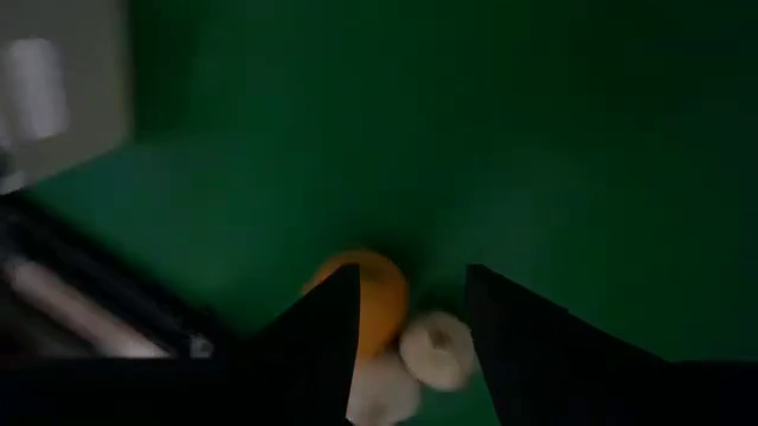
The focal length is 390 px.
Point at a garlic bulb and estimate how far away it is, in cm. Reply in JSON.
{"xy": [438, 354], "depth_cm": 21.9}
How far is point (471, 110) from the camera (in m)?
0.188
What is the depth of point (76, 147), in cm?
25.7
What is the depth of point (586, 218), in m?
0.189
